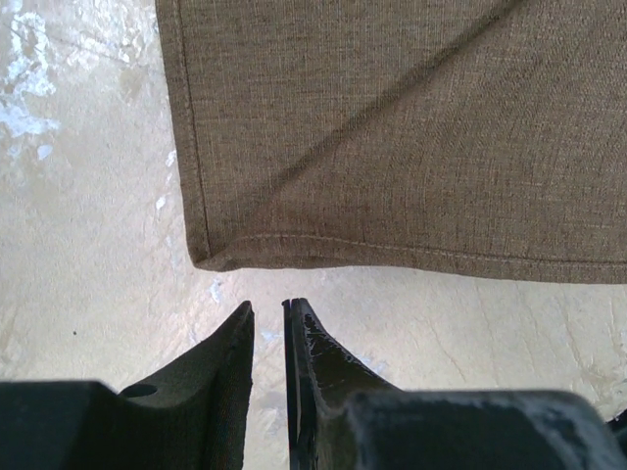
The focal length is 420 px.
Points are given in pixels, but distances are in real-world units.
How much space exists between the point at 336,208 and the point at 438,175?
0.046 m

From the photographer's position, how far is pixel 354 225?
0.634 feet

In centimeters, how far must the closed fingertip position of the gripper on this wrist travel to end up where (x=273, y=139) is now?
7.3

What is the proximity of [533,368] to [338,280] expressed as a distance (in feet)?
0.431

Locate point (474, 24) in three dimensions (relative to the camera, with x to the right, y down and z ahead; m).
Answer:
(0.061, -0.080, 0.163)

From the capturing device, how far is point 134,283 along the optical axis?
0.205 metres

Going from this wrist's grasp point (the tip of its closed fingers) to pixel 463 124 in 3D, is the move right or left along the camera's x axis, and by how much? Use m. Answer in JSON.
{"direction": "right", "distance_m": 0.076}

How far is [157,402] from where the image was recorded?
0.202 ft

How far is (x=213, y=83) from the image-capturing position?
169 mm

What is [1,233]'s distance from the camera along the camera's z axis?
18.9 centimetres

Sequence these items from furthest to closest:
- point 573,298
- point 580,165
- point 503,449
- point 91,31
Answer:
point 573,298 > point 580,165 > point 91,31 > point 503,449

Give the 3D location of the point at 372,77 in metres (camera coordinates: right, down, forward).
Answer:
(0.023, -0.063, 0.170)

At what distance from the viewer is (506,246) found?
0.653 feet

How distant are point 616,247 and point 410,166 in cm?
10.9

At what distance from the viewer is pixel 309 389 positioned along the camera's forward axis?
7.6 centimetres

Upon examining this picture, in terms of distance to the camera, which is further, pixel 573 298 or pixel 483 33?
pixel 573 298

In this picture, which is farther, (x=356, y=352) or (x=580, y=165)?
(x=356, y=352)

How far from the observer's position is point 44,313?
20.8 cm

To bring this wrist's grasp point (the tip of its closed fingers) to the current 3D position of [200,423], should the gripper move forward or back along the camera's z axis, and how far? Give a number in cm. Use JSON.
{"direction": "back", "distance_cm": 8.9}

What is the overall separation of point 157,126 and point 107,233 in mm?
57

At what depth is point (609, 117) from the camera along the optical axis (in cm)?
17.8

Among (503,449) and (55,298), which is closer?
(503,449)

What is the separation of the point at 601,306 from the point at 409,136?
0.492ft

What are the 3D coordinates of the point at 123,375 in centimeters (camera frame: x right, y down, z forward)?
(-10.3, 7.6, 22.3)

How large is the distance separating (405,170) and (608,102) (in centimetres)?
8.6

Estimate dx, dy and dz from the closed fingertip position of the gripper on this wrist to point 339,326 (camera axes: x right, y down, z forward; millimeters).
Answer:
(27, 22, 76)

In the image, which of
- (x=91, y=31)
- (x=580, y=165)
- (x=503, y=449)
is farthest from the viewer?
(x=580, y=165)
